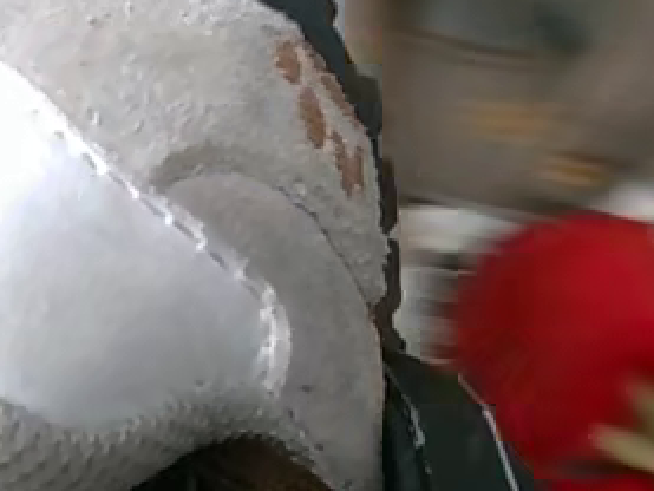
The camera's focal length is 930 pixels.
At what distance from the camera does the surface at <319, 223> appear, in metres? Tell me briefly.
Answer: From where the picture was taken, the surface at <319, 223> is about 0.076 m away.
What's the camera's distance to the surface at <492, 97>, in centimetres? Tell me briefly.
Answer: The surface at <492, 97> is at a depth of 21.5 cm.
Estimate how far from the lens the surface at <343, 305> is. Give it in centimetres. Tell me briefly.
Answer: From the viewpoint of this photo, the surface at <343, 305> is 7.3 cm away.
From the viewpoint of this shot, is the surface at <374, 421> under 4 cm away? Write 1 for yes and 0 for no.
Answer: 0
